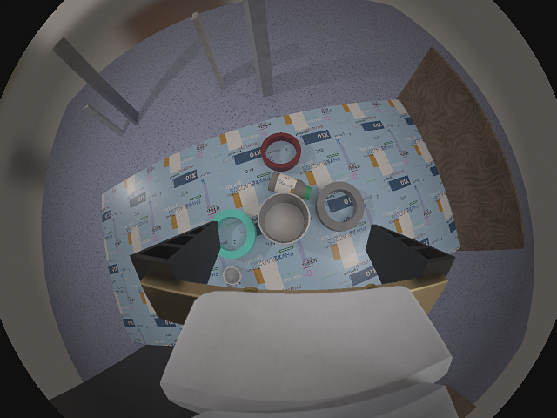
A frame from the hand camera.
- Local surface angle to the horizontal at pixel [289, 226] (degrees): 0
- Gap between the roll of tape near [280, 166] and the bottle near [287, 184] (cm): 1
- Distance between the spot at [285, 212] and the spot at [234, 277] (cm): 19
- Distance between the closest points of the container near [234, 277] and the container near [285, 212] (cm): 10
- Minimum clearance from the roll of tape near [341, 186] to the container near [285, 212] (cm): 3
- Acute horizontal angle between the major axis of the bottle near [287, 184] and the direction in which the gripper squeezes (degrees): 18
